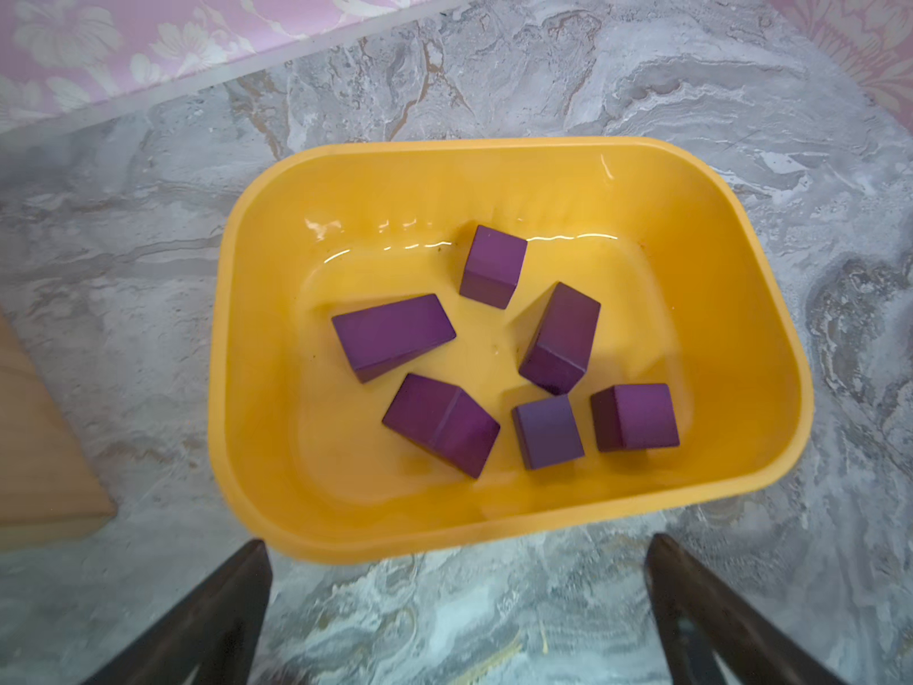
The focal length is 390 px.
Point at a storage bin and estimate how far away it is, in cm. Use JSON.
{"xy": [248, 355], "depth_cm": 15.9}
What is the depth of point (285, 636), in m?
0.171
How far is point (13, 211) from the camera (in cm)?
22.1
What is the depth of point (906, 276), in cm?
27.8
